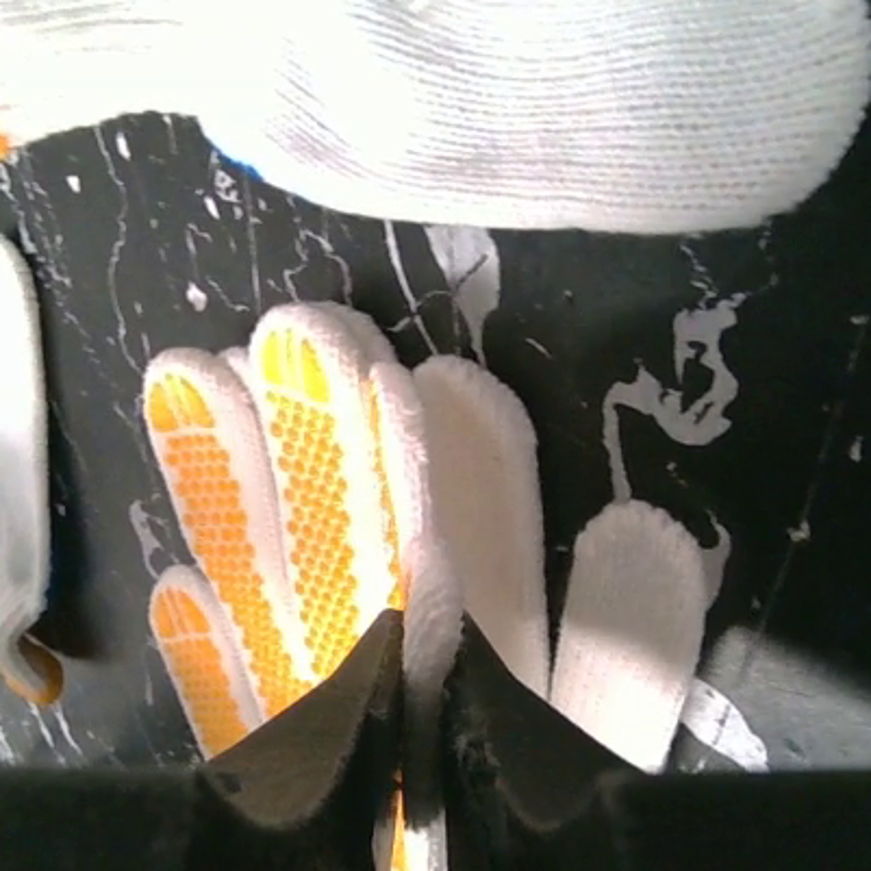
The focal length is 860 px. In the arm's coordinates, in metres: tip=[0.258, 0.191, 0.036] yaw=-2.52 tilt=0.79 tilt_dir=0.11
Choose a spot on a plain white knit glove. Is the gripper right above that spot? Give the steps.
Plain white knit glove: at (648, 109)
Going straight down, the gripper lands at: (506, 573)
Offset right in the picture ≈ 0.026 m
Offset up in the picture ≈ 0.082 m
Picture right, in the arm's axes = (cos(yaw), sin(yaw)) = (cos(-2.52), sin(-2.52)) = (-0.813, -0.582)
Picture up, in the arm's axes = (-sin(yaw), cos(yaw)) = (0.582, -0.813)
Move = offset right * picture right + offset up * picture up = 0.026 * (-0.813, -0.582) + 0.082 * (0.582, -0.813) = (0.027, -0.082) m
New position = tip + move = (0.258, 0.191) + (0.027, -0.082) = (0.285, 0.109) m
Distance to move = sqrt(0.027^2 + (-0.082)^2) = 0.086 m
Lined up (within 0.02 m)? 0.086 >= 0.02, so no
